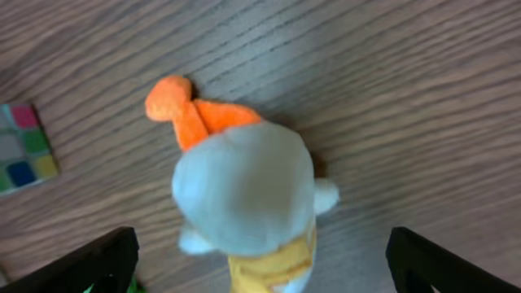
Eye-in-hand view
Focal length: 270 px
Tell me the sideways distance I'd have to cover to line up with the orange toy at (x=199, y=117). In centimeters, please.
Left 3.7cm

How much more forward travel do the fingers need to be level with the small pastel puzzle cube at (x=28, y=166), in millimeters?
~81mm

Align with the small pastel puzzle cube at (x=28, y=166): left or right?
Left

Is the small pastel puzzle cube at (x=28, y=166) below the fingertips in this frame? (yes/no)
No

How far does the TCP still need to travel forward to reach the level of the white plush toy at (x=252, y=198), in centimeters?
~3.0cm

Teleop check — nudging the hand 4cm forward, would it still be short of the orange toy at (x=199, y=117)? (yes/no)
Yes

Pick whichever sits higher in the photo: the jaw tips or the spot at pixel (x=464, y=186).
The spot at pixel (x=464, y=186)

